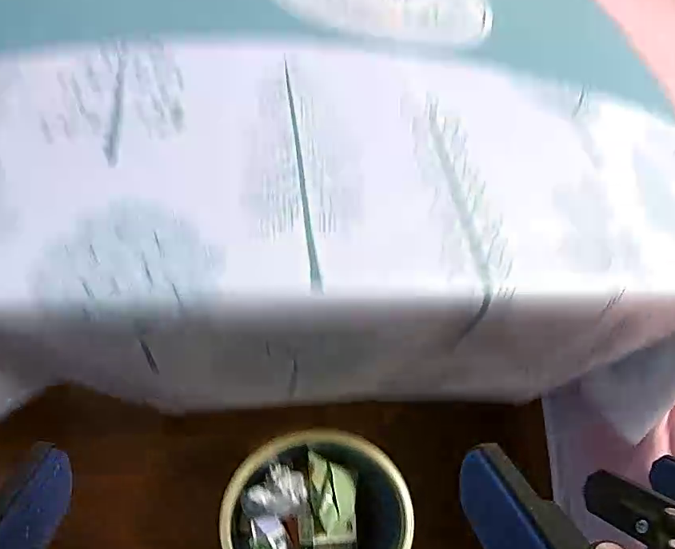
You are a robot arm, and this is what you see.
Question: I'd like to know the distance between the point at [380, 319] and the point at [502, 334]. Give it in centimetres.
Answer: 8.4 centimetres

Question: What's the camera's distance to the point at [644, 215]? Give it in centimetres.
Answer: 29.7 centimetres

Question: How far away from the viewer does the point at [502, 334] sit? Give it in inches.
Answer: 10.6 inches

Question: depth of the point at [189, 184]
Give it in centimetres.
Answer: 23.4 centimetres

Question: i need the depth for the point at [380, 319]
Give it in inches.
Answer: 9.1 inches

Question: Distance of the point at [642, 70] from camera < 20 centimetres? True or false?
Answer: false

